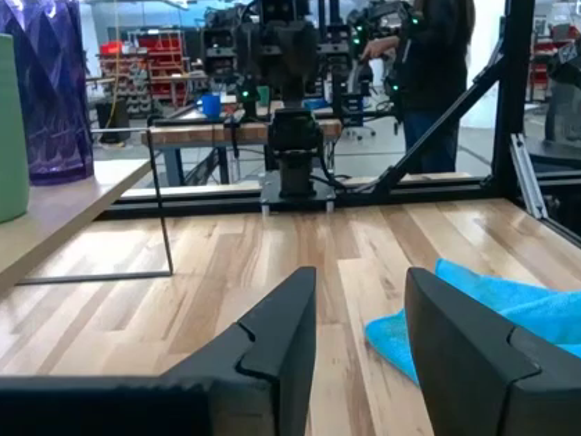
(1) Camera distance of point (x=99, y=297)?
(A) 30.7 inches (B) 20.8 inches
Solution: B
(2) Camera distance of the person seen at (x=436, y=28)?
(A) 46.3 inches (B) 66.2 inches
Solution: B
(3) Camera distance of point (x=429, y=24)?
(A) 17.5 inches (B) 9.0 inches (C) 66.5 inches (D) 34.1 inches
Solution: C
(4) Camera distance of point (x=325, y=400)?
(A) 13.6 inches (B) 6.9 inches
Solution: A
(5) Camera distance of point (x=279, y=3)?
(A) 21.4 inches (B) 43.6 inches (C) 10.5 inches (D) 88.8 inches
Solution: A
(6) Camera distance of point (x=24, y=78)?
(A) 61.0 inches (B) 15.5 inches (C) 7.8 inches (D) 30.7 inches
Solution: B
(7) Report the depth value at point (x=29, y=146).
(A) 7.3 inches (B) 16.0 inches
Solution: B
